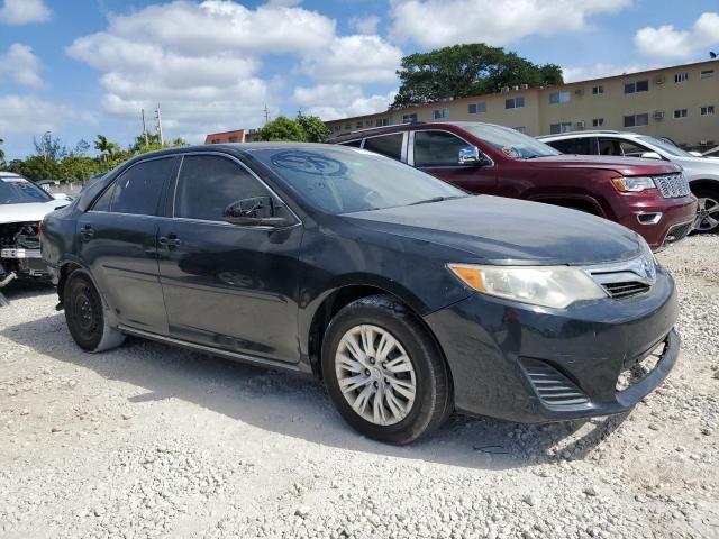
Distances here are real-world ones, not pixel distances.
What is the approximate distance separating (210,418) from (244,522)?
45.1 inches

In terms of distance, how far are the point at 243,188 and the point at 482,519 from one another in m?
2.32

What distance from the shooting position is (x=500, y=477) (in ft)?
9.07

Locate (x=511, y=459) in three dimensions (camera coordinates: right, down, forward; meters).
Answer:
(0.72, 0.90, 2.93)

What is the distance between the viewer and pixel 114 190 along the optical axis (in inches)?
187

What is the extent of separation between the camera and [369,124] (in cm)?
5069

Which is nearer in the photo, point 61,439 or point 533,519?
point 533,519

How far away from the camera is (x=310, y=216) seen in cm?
336

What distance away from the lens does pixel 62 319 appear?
20.5ft

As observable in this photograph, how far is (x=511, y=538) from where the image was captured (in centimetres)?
233

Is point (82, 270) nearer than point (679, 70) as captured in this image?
Yes

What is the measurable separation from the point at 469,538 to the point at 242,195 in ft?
7.66

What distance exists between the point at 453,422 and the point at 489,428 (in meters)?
0.19

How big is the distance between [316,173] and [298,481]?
1.81 m

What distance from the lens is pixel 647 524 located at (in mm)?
2363

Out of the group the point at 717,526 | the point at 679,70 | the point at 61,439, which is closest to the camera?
the point at 717,526

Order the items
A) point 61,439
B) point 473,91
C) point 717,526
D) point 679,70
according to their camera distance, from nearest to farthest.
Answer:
point 717,526, point 61,439, point 679,70, point 473,91

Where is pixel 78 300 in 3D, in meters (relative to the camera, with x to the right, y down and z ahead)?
(-2.27, 0.25, 4.99)

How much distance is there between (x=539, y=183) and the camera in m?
6.10

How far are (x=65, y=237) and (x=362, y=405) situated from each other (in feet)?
10.3

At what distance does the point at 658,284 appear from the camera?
10.3ft

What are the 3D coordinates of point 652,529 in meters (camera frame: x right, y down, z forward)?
(1.11, 0.98, 2.33)

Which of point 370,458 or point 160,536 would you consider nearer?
point 160,536
